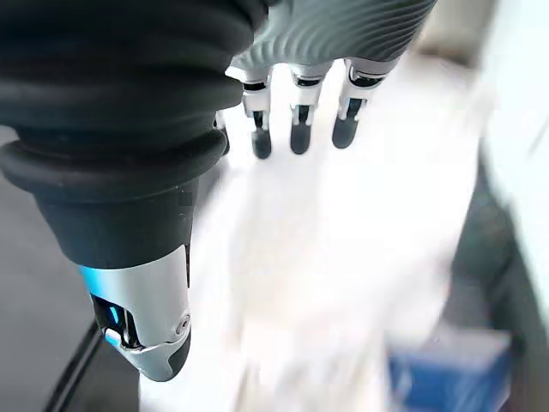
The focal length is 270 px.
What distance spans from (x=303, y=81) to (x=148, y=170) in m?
0.135

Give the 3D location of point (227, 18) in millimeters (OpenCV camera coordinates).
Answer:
(-8, -43, 58)

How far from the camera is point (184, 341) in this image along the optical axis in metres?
0.107

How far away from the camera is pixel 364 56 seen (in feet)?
0.404

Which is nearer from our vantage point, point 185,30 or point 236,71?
point 185,30

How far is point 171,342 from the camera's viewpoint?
0.098 metres

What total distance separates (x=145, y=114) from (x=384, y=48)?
11.3 centimetres

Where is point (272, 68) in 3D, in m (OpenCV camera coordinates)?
(0.005, -0.077, 0.139)

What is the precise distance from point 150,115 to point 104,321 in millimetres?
58

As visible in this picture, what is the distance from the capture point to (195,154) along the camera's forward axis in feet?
0.203

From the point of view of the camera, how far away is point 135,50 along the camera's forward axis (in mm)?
45

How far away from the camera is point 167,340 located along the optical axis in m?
0.095

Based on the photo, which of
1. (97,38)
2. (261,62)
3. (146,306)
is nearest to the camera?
(97,38)

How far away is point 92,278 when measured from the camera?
6.1 cm

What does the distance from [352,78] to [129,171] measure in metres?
0.149

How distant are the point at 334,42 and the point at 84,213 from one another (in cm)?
11.2

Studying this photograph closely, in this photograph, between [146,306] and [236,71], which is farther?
[236,71]

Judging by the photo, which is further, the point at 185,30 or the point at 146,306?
the point at 146,306

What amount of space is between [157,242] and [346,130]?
6.75 inches

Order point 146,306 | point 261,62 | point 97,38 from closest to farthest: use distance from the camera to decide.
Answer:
point 97,38 → point 146,306 → point 261,62

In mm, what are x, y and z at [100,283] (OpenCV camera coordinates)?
(-36, 14, 61)

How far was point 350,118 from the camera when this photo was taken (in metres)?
0.183

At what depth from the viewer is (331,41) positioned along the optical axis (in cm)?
11.0
